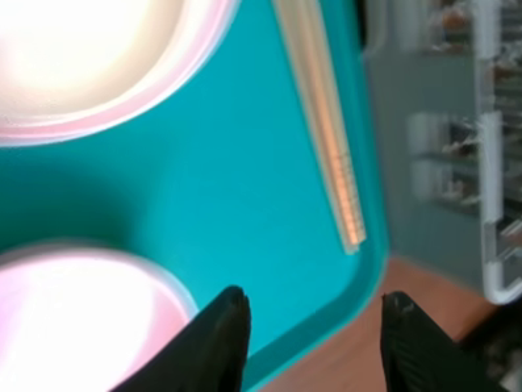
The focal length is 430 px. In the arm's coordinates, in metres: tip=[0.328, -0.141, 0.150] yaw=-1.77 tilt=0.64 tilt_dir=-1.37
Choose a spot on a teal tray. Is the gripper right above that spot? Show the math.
Teal tray: at (188, 188)
Spot straight below the gripper: (143, 165)
Gap right in the picture ≈ 0.024 m
Gap up in the picture ≈ -0.017 m
Picture right, in the arm's axes = (cos(yaw), sin(yaw)) = (cos(-1.77), sin(-1.77)) = (-0.198, -0.980)
Picture up, in the arm's axes = (-sin(yaw), cos(yaw)) = (0.980, -0.198)
Move = gap right × picture right + gap up × picture up = 0.024 × (-0.198, -0.980) + (-0.017) × (0.980, -0.198) = (-0.021, -0.020) m
Goal = tip + move = (0.328, -0.141) + (-0.021, -0.020) = (0.307, -0.161) m
Length of the move = √((-0.021)² + (-0.020)²) = 0.029 m
Lined up (within 0.02 m)? 0.029 ≥ 0.02, so no
